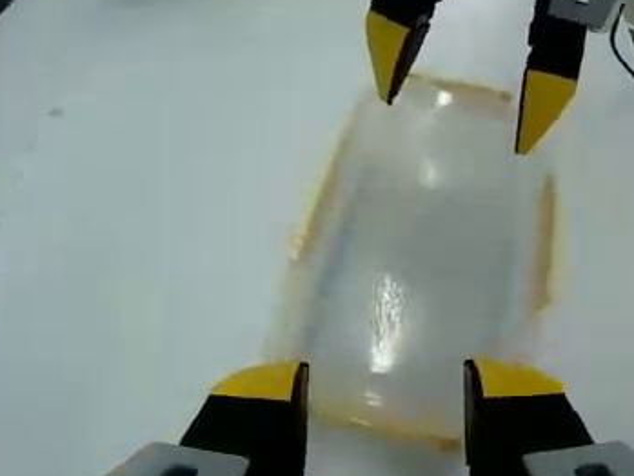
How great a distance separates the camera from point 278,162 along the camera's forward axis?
10.61 inches

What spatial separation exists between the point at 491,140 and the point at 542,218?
0.230ft

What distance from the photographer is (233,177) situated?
0.271 metres

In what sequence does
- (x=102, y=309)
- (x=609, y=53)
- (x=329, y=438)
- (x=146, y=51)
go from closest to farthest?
(x=329, y=438)
(x=102, y=309)
(x=609, y=53)
(x=146, y=51)

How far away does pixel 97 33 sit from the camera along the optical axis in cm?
39.7

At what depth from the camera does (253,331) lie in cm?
22.7

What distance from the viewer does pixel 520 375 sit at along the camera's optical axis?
3.62 inches

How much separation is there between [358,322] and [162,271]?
136 mm

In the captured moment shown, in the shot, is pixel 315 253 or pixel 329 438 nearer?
pixel 329 438

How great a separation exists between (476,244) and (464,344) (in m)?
0.064

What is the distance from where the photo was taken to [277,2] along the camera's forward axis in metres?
0.354

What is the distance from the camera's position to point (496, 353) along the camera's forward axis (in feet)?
0.652

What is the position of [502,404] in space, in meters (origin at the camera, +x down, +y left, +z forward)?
(0.043, -0.043, 0.081)

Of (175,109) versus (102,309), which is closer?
(102,309)

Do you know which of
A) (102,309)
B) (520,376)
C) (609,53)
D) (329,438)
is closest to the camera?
(520,376)

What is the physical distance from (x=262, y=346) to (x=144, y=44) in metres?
0.344

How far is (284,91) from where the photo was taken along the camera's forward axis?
297 mm

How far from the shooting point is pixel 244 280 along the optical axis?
240mm

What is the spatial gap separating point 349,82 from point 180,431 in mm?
282

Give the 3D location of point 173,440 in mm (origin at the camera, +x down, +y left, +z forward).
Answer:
(127, 96, 207)

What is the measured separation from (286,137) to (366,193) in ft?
0.250

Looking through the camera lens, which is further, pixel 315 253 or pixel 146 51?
pixel 146 51

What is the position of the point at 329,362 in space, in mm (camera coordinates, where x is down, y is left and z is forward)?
(71, -5, 213)
